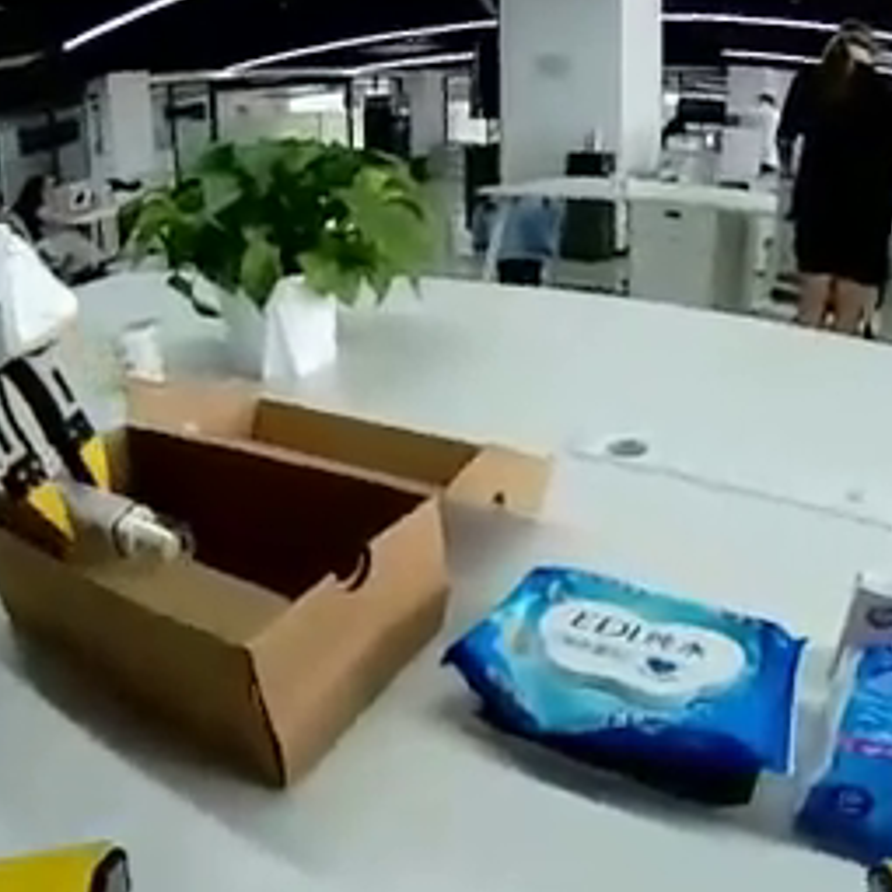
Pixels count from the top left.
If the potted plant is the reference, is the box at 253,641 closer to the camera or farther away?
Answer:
closer
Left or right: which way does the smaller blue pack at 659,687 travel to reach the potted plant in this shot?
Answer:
left
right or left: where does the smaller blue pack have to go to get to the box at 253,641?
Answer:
left
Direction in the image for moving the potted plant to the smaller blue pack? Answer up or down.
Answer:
down
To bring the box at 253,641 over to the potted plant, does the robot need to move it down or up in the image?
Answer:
up
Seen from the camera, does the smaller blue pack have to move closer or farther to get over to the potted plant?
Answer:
farther
